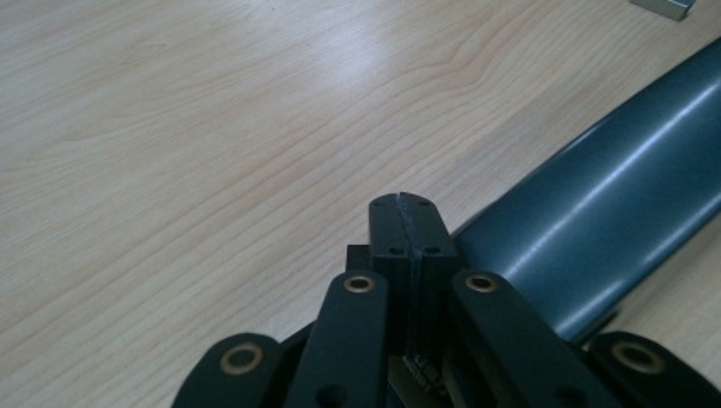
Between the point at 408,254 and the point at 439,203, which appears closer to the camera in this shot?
the point at 408,254

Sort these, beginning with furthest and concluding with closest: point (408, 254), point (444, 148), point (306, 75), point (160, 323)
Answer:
1. point (306, 75)
2. point (444, 148)
3. point (160, 323)
4. point (408, 254)

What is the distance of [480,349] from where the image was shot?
6.0 cm

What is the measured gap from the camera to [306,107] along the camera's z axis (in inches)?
9.05

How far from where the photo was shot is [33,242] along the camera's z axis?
0.635ft

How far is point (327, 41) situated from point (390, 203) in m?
0.189

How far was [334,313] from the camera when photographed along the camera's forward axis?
65 millimetres

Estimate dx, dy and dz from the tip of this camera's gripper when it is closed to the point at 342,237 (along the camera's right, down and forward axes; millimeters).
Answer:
(-19, 9, 68)

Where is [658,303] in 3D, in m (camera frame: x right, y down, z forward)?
(0.124, 0.042, 0.153)

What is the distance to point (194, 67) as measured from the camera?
0.260 metres

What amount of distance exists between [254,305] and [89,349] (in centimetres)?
7.5

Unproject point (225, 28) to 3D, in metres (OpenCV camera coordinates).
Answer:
(-0.105, -0.135, 0.282)

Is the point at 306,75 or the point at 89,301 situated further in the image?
the point at 306,75

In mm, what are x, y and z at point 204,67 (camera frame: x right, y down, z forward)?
(-111, -96, 260)

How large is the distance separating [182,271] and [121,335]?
0.037 metres

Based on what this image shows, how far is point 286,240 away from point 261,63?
5.55 inches

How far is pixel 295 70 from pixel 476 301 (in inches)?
8.75

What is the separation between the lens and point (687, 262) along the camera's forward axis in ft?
0.528

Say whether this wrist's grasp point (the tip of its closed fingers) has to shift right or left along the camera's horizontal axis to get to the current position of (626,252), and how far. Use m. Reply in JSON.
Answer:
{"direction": "right", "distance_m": 0.062}

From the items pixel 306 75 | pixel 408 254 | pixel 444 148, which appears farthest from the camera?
pixel 306 75

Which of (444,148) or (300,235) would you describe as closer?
(300,235)

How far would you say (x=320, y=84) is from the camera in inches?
9.47

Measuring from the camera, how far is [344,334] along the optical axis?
6.0 centimetres

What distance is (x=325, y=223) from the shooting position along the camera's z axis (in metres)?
0.186

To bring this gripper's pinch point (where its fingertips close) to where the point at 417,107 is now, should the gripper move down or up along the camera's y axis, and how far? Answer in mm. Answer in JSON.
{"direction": "up", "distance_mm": 65}

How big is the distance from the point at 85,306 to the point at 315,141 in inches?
5.52

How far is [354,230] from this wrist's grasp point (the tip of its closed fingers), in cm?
7.1
